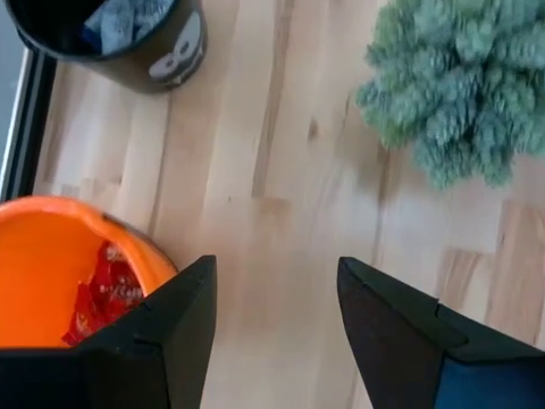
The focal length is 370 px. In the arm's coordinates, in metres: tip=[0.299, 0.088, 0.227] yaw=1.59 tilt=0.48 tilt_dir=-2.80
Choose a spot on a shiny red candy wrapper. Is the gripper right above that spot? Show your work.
Shiny red candy wrapper: pixel (109, 295)
Spot straight below the gripper: (298, 255)
Gap right in the picture ~ -0.162 m
Gap up in the picture ~ -0.035 m
Picture right, in the arm's axes = (cos(yaw), sin(yaw)) = (cos(1.59), sin(1.59)) = (-0.019, 1.000)
Picture up, in the arm's axes = (-sin(yaw), cos(yaw)) = (-1.000, -0.019)
Move = gap right * picture right + gap up * picture up = -0.162 * (-0.019, 1.000) + (-0.035) * (-1.000, -0.019) = (0.038, -0.161) m
Target = tip + move = (0.299, 0.088) + (0.038, -0.161) = (0.337, -0.073) m
Length of the move = sqrt(0.038**2 + (-0.161)**2) = 0.165 m
Lined up (within 0.02 m)? 0.165 >= 0.02, so no
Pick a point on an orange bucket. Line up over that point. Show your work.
Orange bucket: pixel (18, 259)
Spot straight below the gripper: (298, 255)
Gap right in the picture ~ -0.213 m
Gap up in the picture ~ -0.003 m
Picture right, in the arm's axes = (cos(yaw), sin(yaw)) = (cos(1.59), sin(1.59)) = (-0.019, 1.000)
Picture up, in the arm's axes = (-sin(yaw), cos(yaw)) = (-1.000, -0.019)
Move = gap right * picture right + gap up * picture up = -0.213 * (-0.019, 1.000) + (-0.003) * (-1.000, -0.019) = (0.007, -0.213) m
Target = tip + move = (0.299, 0.088) + (0.007, -0.213) = (0.306, -0.125) m
Length of the move = sqrt(0.007**2 + (-0.213)**2) = 0.213 m
Lined up before moving (within 0.02 m)? 0.213 >= 0.02, so no
